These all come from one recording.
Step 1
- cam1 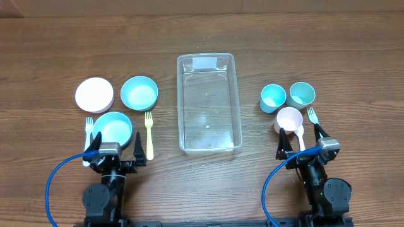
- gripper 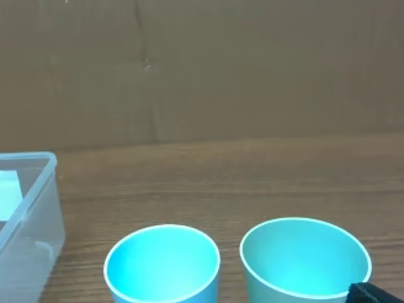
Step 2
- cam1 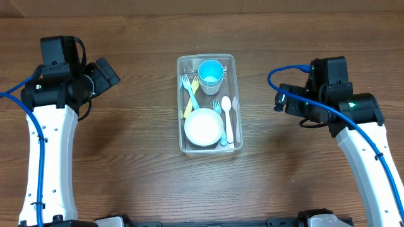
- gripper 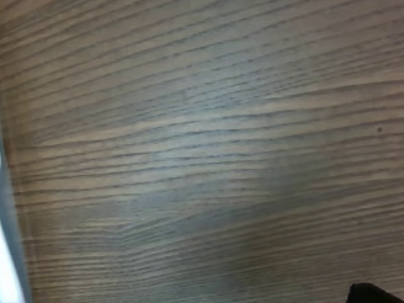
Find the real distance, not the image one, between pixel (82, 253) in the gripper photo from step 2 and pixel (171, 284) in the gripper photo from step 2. The distance is about 0.072 m.
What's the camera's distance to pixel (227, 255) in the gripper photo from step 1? Depth: 0.387 m.
